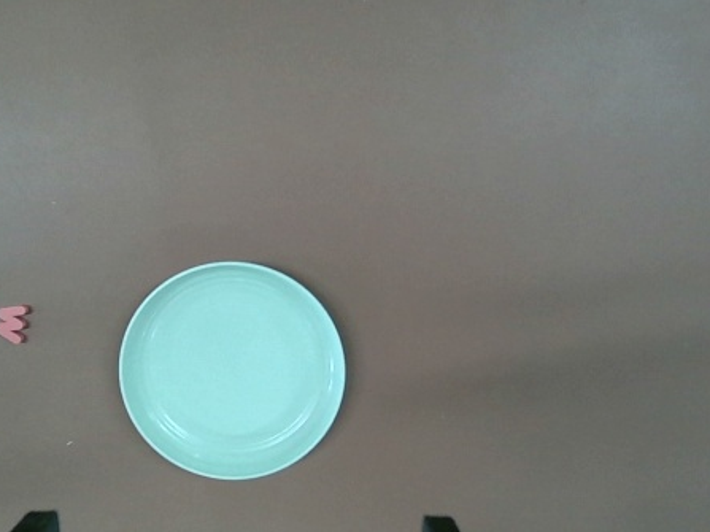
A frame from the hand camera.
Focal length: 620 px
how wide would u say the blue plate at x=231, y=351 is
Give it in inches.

I'd put it at 7.8 inches.

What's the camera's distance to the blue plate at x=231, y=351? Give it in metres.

I'd say 0.556 metres.

